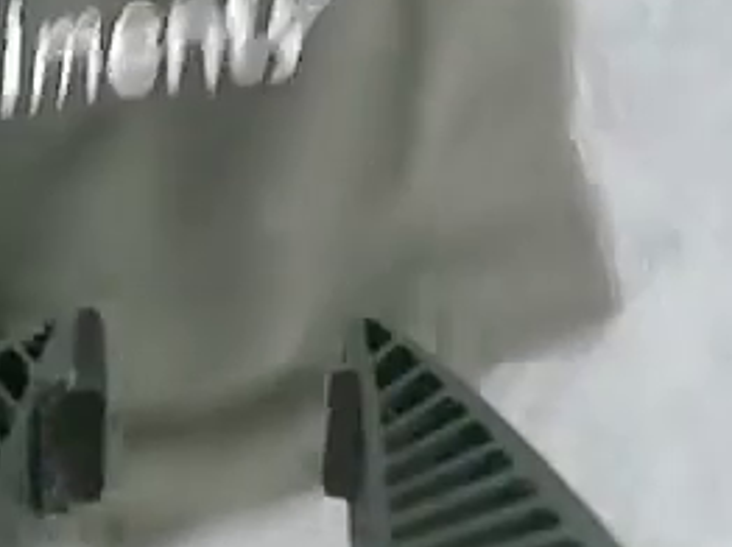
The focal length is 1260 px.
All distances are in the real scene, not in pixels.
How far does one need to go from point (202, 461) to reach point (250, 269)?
41mm

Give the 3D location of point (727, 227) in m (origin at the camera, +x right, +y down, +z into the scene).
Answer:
(0.099, -0.014, 0.368)

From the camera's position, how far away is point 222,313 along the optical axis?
0.857ft

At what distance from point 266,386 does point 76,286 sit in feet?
0.165

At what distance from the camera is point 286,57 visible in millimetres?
270

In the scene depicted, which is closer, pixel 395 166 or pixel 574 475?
pixel 395 166

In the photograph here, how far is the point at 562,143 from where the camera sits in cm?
30.3

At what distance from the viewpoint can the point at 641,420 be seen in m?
0.353

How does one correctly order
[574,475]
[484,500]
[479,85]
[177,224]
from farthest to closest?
[574,475] → [479,85] → [177,224] → [484,500]

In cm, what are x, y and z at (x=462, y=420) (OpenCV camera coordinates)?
(0.8, 1.3, 11.7)

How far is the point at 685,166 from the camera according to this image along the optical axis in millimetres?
360

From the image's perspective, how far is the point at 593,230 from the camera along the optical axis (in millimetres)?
305

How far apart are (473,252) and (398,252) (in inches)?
0.71

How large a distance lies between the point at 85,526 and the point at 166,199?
0.218 feet

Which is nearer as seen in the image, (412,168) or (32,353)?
(32,353)

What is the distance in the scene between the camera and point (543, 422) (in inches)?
13.22

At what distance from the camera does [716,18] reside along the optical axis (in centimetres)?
36.5
